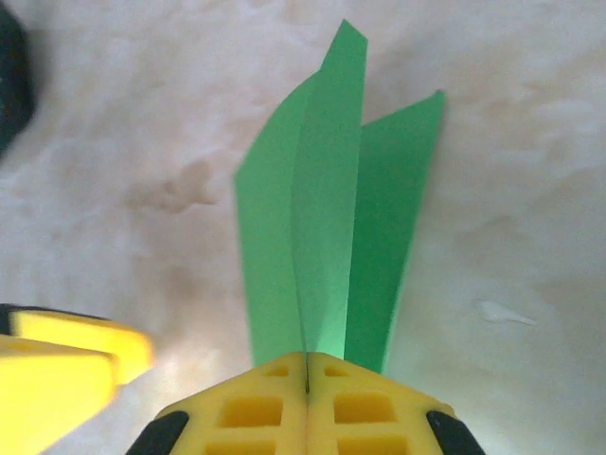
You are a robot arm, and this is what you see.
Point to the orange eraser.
I can't find the orange eraser in this picture.
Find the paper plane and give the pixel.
(317, 237)
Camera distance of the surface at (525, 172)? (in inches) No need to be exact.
5 inches
